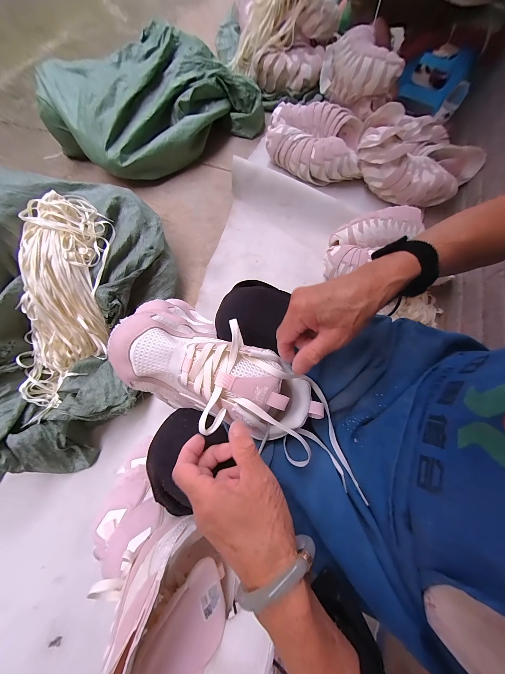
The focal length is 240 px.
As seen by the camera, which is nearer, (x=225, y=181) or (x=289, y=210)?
(x=289, y=210)

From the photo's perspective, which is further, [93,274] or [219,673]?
[93,274]

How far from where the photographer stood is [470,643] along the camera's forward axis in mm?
181

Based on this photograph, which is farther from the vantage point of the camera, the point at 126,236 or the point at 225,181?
the point at 225,181

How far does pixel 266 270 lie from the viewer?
0.89m

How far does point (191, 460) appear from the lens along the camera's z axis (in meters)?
0.22

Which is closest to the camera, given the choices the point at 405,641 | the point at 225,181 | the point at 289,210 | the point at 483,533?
the point at 483,533

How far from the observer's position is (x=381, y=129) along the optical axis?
921mm

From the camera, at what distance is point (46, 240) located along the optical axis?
1.872 ft

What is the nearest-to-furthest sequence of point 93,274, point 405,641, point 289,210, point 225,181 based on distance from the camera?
1. point 405,641
2. point 93,274
3. point 289,210
4. point 225,181

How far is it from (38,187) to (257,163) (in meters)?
0.86

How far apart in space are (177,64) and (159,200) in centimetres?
58.9

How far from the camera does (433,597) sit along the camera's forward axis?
21.0 centimetres

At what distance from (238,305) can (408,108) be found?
1.60 meters

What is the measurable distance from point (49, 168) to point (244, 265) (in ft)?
3.44

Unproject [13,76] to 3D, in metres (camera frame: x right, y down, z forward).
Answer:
(-1.373, -1.497, 1.381)

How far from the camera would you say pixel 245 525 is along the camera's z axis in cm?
17.7

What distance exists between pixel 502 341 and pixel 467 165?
2.538ft

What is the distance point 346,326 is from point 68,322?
68.5 centimetres

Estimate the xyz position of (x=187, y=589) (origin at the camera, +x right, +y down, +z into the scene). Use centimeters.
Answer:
(-6.9, 26.6, 25.3)

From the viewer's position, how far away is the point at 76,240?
59.7 cm

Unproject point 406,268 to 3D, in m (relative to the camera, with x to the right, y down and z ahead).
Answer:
(0.141, -0.063, 0.220)

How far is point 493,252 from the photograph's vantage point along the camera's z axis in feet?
0.81
